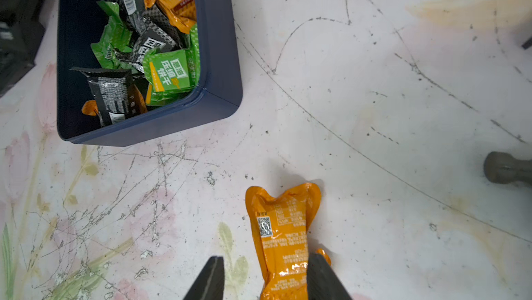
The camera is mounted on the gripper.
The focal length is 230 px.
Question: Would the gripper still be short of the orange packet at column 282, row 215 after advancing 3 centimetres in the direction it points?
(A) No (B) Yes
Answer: (B)

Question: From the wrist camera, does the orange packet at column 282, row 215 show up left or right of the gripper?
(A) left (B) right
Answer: (B)

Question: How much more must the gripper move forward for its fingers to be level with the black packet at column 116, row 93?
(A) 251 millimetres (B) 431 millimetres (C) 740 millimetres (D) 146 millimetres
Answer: (D)

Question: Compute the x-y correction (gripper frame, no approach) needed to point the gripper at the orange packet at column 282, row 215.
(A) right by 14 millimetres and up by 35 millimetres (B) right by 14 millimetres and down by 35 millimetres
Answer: (B)

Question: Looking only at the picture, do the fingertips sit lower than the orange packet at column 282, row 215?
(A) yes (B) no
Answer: (A)

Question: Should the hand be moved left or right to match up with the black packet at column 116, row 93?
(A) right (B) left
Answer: (B)

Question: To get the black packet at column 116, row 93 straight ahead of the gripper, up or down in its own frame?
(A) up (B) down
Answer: (A)

